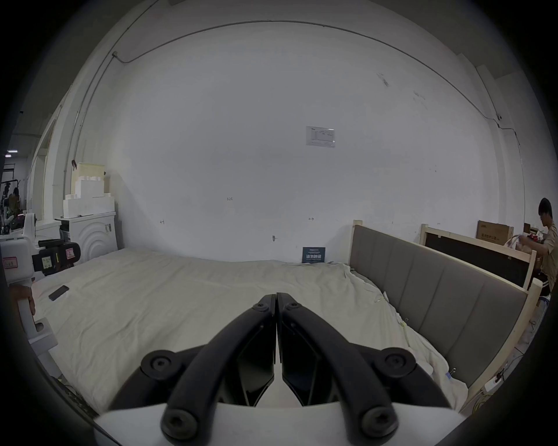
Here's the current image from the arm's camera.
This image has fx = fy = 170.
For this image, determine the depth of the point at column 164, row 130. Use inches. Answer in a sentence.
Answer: From the lens, the point at column 164, row 130 is about 43.1 inches away.
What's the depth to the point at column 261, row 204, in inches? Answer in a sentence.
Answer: Relative to the camera, the point at column 261, row 204 sits at a depth of 46.9 inches.
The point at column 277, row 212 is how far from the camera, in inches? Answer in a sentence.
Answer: In camera coordinates, the point at column 277, row 212 has a depth of 47.3 inches.
